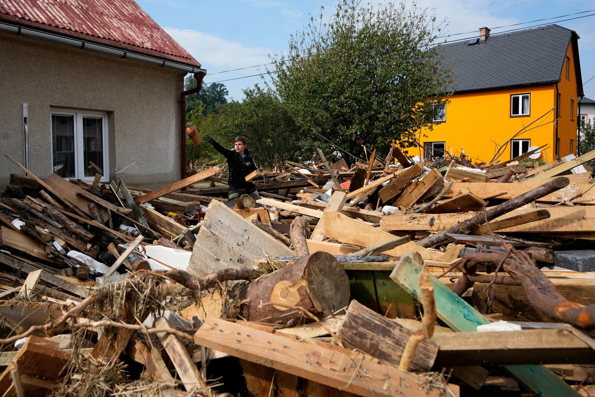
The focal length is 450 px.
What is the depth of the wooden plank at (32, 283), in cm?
473.4
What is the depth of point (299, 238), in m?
4.180
